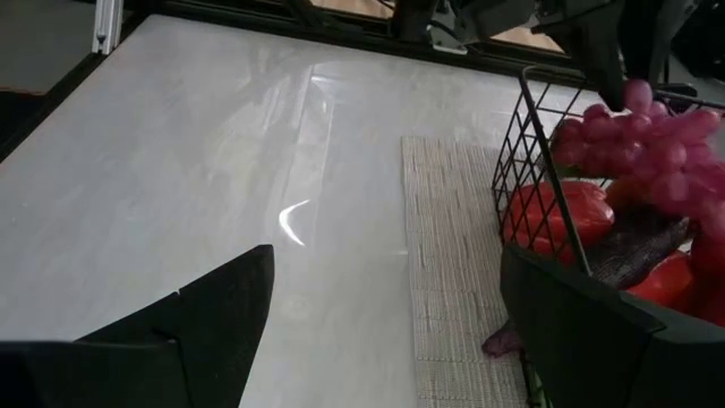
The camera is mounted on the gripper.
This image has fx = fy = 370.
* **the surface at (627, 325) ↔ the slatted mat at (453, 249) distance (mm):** 266
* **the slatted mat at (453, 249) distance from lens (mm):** 325
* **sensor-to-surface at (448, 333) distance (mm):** 275
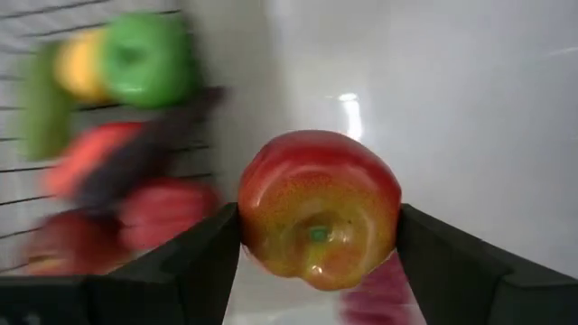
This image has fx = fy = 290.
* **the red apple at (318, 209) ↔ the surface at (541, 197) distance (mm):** 302
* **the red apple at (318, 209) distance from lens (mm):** 91
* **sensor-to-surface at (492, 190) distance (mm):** 283
